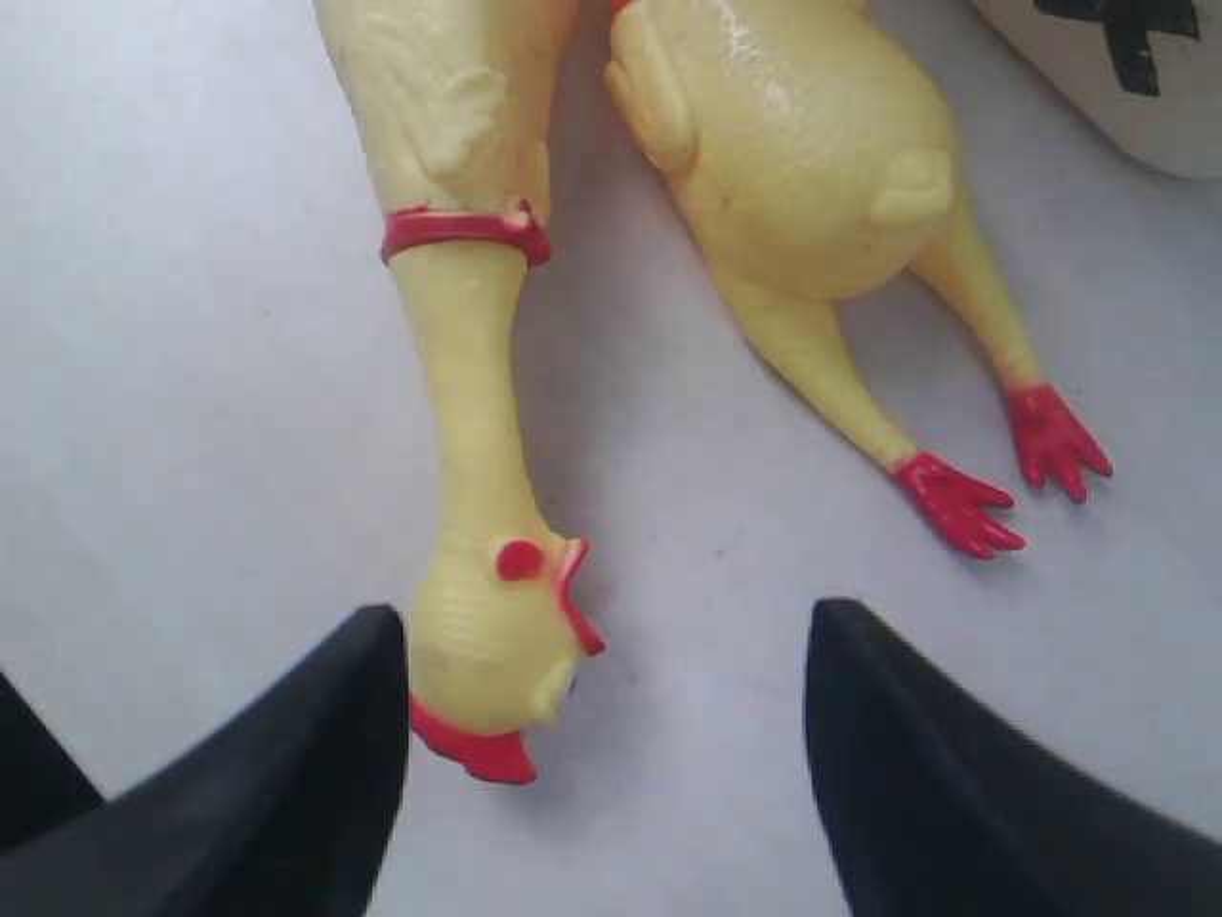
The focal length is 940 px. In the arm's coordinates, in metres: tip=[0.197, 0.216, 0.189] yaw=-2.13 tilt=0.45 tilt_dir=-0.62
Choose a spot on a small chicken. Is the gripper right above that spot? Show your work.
Small chicken: pixel (799, 138)
Going straight down, the gripper lands at: (578, 571)
Error right in the image ≈ 0.059 m
Error up in the image ≈ 0.126 m
Image right, in the arm's axes = (cos(yaw), sin(yaw)) = (cos(-2.13), sin(-2.13)) = (-0.531, -0.848)
Image up, in the arm's axes = (-sin(yaw), cos(yaw)) = (0.848, -0.531)
Move = error right · image right + error up · image up = 0.059 · (-0.531, -0.848) + 0.126 · (0.848, -0.531) = (0.076, -0.117) m
Goal = tip + move = (0.197, 0.216) + (0.076, -0.117) = (0.273, 0.099) m
Distance to move = √(0.076² + (-0.117)²) = 0.140 m
Lined up (within 0.02 m)? 0.140 ≥ 0.02, so no
